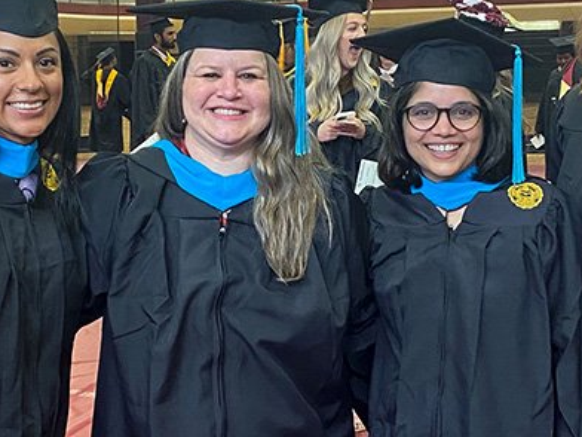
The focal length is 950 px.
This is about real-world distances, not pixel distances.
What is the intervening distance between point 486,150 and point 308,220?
0.42 m

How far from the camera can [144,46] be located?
1009 cm

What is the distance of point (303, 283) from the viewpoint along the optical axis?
2.02 metres

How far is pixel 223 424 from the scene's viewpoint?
6.46ft

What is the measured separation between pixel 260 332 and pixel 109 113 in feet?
33.4

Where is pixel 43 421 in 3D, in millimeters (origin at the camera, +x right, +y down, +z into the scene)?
(-530, 435, 2030)

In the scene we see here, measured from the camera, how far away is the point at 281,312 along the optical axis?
1.98 meters

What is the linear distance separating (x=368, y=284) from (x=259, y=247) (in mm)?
277

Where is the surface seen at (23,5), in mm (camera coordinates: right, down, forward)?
(-576, -458, 2032)

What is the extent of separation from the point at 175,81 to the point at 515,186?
80 cm

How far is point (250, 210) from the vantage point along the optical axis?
6.69 feet

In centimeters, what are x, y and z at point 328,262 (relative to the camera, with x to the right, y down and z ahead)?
(8, 10, 207)

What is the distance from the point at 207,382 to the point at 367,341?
0.41 meters

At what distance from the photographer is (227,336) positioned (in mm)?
1961

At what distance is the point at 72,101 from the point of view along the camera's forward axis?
2154 millimetres

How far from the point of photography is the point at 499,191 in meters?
2.02

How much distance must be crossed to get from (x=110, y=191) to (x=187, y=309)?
341 mm

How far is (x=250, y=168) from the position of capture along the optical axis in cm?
210
